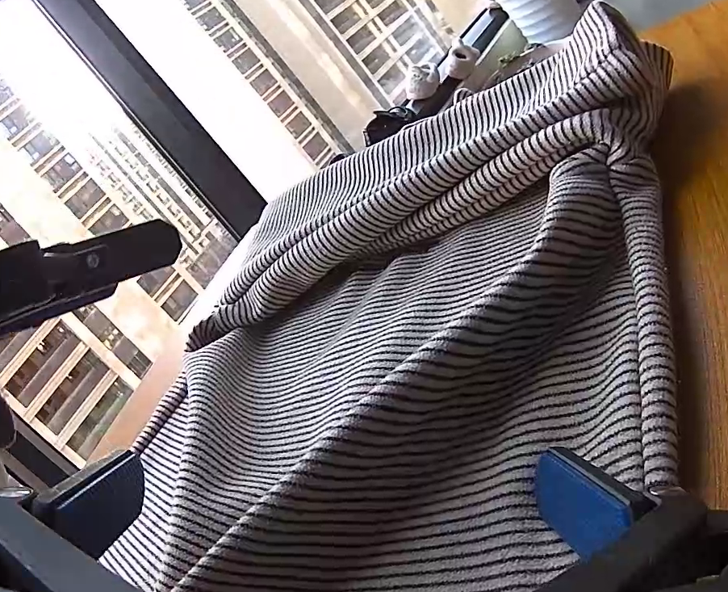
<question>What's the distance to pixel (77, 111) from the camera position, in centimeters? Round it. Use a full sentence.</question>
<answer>Pixel (77, 111) lies at roughly 115 cm from the camera.</answer>
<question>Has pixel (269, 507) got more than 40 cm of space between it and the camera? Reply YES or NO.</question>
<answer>NO</answer>
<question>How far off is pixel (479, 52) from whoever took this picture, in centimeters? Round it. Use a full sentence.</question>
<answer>The distance from the camera to pixel (479, 52) is 197 cm.</answer>
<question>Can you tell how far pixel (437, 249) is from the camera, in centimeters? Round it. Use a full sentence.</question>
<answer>The camera is separated from pixel (437, 249) by 29 cm.</answer>
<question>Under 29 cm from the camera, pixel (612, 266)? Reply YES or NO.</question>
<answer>YES</answer>
